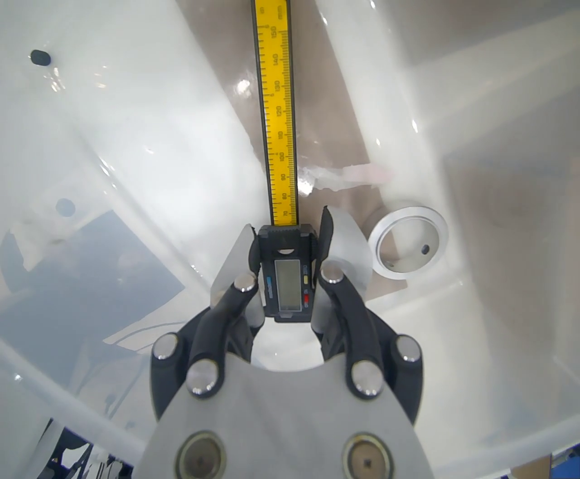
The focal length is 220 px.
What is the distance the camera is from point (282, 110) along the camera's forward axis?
98mm

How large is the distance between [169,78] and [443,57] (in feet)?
0.456

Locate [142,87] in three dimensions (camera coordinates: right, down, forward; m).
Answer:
(-0.078, -0.076, 0.109)

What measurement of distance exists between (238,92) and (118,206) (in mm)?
105

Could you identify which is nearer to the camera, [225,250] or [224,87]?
[224,87]

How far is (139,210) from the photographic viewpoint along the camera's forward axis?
0.454ft

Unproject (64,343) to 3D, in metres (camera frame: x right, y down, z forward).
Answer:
(-0.227, 0.112, 0.198)

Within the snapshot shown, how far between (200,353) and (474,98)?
6.74 inches

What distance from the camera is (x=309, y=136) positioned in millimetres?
118

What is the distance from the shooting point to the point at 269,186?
0.371ft

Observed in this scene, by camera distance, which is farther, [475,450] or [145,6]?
[475,450]

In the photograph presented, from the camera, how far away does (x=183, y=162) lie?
125mm

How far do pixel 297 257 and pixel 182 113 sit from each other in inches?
3.96

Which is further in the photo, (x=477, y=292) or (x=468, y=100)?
(x=477, y=292)

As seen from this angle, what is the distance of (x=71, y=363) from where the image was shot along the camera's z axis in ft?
0.696

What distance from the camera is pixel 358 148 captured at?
0.120 meters

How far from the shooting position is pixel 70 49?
0.100 meters

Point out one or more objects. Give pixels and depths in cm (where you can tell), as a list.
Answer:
- digital caliper (276, 113): 9.8 cm
- silver ring (408, 247)
